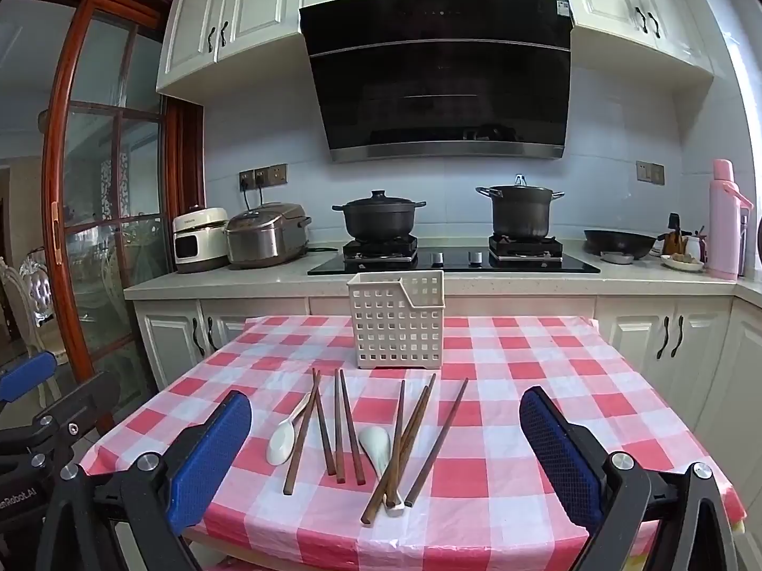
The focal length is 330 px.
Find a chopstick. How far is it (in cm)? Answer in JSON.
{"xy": [444, 431], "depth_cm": 36.3}
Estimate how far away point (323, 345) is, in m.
0.643
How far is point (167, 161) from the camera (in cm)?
122.3
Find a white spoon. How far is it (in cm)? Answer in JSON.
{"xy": [373, 438], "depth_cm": 34.3}
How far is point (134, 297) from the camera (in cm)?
94.5
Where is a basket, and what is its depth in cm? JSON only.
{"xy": [397, 309], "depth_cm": 49.6}
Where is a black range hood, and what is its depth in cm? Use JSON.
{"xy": [432, 70], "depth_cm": 88.6}
